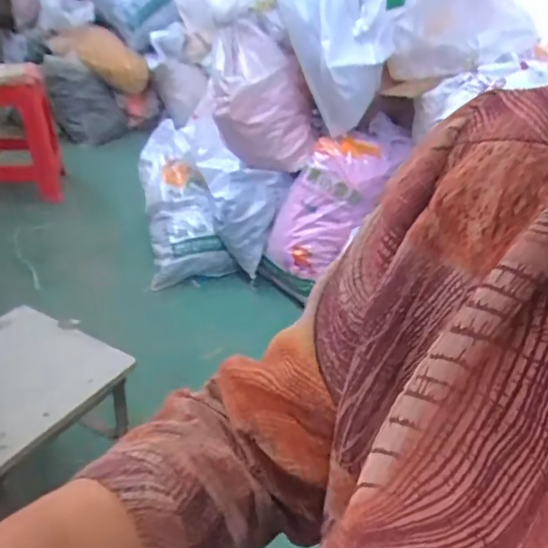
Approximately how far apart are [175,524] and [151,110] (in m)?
2.300

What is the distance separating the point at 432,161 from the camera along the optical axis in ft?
0.776

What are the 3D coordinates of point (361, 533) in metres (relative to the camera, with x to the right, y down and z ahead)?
(0.037, 0.112, 0.235)

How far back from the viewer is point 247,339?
162.3 centimetres

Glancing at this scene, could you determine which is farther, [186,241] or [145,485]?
[186,241]

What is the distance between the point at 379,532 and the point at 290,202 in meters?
1.367

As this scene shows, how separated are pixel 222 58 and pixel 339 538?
1.576 metres

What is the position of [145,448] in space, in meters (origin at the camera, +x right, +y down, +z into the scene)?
(-0.072, 0.097, 0.305)

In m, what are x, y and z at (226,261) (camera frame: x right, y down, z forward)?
(-0.148, -0.039, 1.716)

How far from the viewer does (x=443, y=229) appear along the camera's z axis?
222 mm

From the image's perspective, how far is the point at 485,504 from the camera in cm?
19.9

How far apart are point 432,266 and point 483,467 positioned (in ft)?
0.261

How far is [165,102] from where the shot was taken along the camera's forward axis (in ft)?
7.863

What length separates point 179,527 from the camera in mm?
290

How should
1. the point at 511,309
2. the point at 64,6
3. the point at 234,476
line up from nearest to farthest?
the point at 511,309 → the point at 234,476 → the point at 64,6

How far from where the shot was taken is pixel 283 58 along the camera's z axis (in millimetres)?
1573

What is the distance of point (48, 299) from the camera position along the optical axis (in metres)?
1.744

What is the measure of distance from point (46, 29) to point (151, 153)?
1.978ft

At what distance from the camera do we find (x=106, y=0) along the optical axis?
6.359ft

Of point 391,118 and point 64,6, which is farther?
point 64,6

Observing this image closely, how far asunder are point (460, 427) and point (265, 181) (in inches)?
58.51

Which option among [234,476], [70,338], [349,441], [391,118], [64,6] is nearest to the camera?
[349,441]

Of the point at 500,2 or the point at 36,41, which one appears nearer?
the point at 500,2
